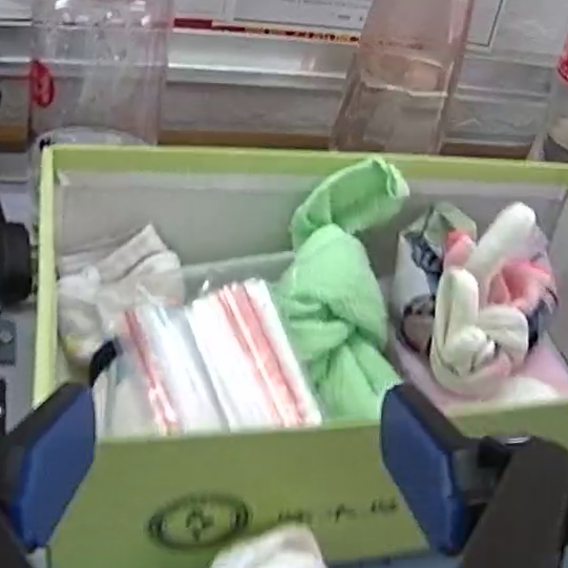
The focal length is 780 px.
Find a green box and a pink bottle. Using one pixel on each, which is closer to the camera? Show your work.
Green box: at (281, 510), depth ≈ 24.7 cm
Pink bottle: at (413, 27), depth ≈ 38.0 cm
Comparison: 24.7 < 38.0
Answer: green box
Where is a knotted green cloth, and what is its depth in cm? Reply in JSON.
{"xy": [334, 290], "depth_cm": 32.9}
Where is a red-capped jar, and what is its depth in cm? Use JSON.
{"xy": [108, 17], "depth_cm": 32.3}
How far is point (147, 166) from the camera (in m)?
0.338
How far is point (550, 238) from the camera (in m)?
0.404
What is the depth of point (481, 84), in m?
0.471
